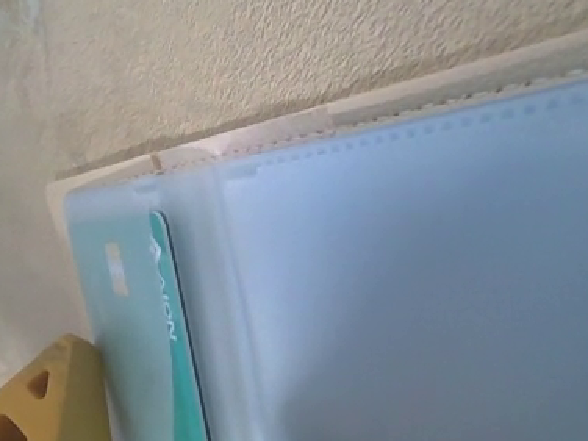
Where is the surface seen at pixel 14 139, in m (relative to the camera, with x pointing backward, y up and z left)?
(-0.169, 0.023, 0.079)

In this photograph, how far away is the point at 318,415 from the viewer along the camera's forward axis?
92 millimetres

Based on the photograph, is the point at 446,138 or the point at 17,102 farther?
the point at 17,102

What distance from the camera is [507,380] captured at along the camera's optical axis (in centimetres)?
6.9

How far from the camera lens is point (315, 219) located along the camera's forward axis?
0.085 metres

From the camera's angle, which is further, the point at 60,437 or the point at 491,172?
the point at 60,437

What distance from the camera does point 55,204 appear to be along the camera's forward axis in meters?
0.158

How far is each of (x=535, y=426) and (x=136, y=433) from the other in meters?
0.102

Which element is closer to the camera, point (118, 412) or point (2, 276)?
point (118, 412)

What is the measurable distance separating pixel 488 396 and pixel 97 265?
0.096 meters

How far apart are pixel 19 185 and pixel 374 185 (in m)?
0.135

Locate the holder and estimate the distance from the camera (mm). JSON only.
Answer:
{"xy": [440, 291], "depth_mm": 73}

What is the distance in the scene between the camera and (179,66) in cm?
10.3

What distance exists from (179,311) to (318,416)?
35 mm

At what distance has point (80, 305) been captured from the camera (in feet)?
0.536

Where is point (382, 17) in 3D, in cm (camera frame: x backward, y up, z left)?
(-7.3, 2.3, -1.0)

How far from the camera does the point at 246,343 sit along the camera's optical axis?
10.1cm

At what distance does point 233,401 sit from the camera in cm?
10.8
